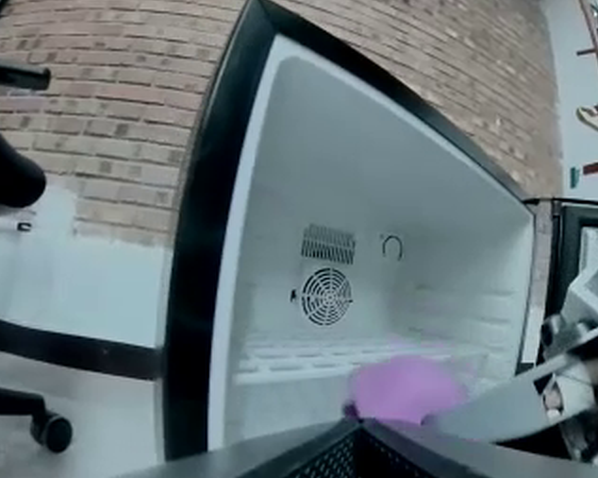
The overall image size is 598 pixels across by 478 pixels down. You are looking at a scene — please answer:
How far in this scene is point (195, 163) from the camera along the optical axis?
126 mm

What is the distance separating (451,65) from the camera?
1005mm

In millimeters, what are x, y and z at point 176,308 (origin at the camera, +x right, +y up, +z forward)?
(-54, -29, 121)

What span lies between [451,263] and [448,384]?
0.884 ft

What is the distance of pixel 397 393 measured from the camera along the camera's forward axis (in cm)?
17.2

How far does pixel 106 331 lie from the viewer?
2.238ft

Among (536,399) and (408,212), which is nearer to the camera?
(536,399)

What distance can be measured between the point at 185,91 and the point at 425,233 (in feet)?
2.595

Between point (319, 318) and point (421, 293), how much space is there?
0.183 meters

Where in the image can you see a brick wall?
(116,85)

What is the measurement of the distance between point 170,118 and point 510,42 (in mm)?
1605

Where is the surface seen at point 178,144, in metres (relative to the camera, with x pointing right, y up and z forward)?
(-0.345, 0.269, 0.805)

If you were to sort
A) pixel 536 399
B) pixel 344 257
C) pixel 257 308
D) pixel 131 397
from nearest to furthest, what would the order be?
pixel 536 399
pixel 257 308
pixel 344 257
pixel 131 397

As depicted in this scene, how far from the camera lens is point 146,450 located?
0.399 m

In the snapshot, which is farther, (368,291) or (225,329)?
(368,291)

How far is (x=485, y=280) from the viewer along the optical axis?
1.113ft

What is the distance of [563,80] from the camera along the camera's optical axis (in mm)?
1142

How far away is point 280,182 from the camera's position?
14.49 inches

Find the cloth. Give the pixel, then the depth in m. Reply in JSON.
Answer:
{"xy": [408, 386], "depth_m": 0.173}
